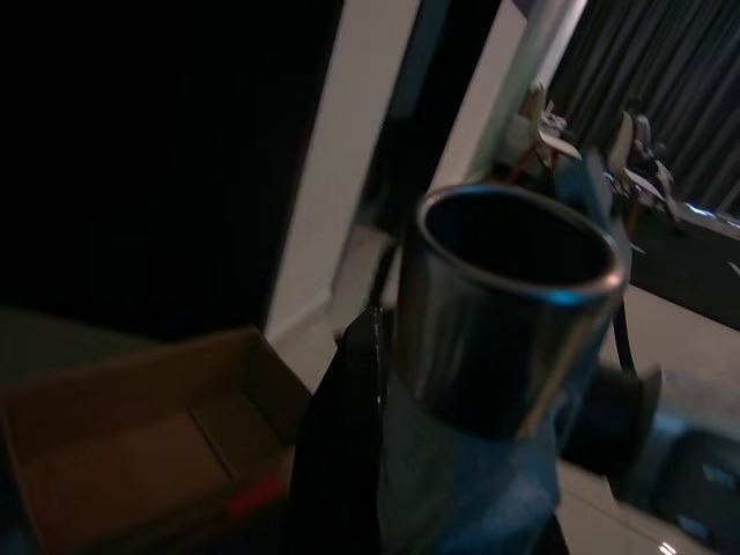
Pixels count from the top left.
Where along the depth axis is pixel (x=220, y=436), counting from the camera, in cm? 81.7
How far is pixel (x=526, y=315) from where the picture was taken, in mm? 88
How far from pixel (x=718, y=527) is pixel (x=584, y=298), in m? 0.150
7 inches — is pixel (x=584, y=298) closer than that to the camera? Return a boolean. True
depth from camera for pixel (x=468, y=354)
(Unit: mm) 95
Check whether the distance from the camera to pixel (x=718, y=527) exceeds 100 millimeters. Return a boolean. True
